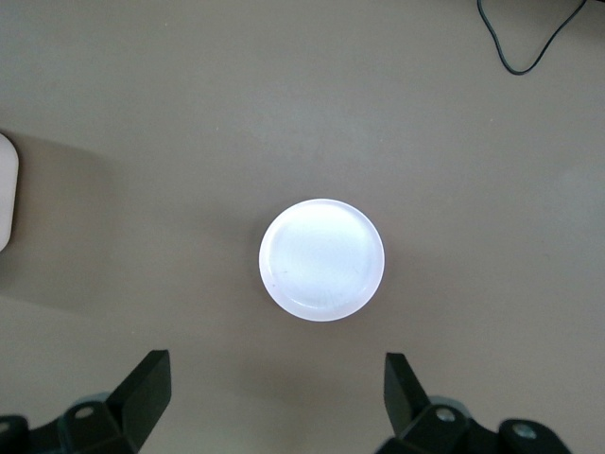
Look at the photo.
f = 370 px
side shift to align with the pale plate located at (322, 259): 4.2 cm right
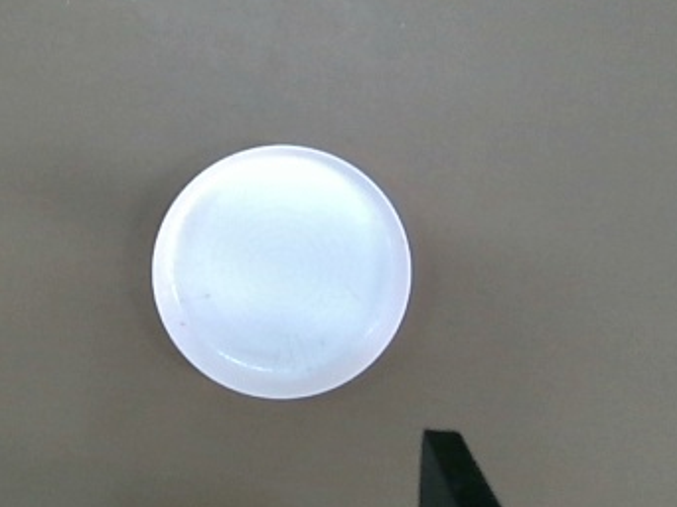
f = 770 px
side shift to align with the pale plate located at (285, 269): 3.8 cm right
